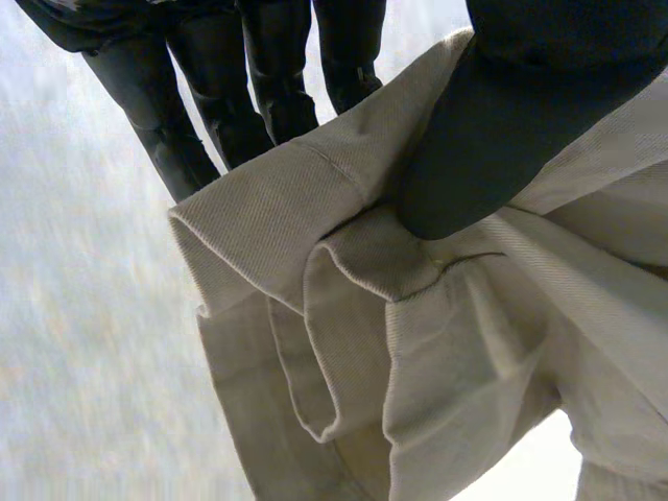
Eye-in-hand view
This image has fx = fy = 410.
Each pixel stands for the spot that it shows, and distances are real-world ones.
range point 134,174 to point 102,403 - 35.6 cm
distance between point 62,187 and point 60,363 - 26.5 cm
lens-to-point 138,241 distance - 65.1 cm
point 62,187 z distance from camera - 62.3 cm
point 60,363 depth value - 59.6 cm
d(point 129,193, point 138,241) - 7.9 cm
